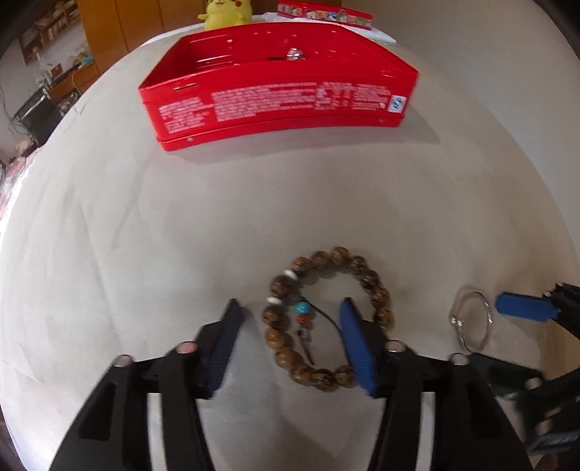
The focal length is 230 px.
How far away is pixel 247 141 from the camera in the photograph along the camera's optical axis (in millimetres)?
182

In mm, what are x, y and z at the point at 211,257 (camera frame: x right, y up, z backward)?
(-48, -13, -133)

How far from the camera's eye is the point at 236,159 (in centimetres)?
17.2

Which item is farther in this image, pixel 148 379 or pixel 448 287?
pixel 448 287

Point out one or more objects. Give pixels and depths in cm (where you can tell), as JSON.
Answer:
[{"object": "brown wooden bead bracelet", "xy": [380, 300]}, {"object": "red lid", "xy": [323, 15]}, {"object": "yellow plush toy", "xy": [226, 9]}, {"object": "red open tin box", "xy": [275, 106], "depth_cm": 16.6}, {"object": "table", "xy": [103, 214], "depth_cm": 14.6}]

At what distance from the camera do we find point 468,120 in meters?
0.249

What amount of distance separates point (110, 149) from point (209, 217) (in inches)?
6.95

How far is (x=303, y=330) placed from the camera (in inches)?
4.49

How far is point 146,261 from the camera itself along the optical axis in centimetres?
12.9

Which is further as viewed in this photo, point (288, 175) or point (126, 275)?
point (288, 175)

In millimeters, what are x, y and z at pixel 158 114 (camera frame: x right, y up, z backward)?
(-105, 98, -142)

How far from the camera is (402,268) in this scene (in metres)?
0.133

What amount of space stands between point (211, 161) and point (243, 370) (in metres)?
0.152

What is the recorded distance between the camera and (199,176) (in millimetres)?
163

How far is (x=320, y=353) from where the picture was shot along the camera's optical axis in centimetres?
10.8

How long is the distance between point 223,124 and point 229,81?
0.133 ft

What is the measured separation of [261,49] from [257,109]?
22.5 cm

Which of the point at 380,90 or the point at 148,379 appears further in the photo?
the point at 380,90
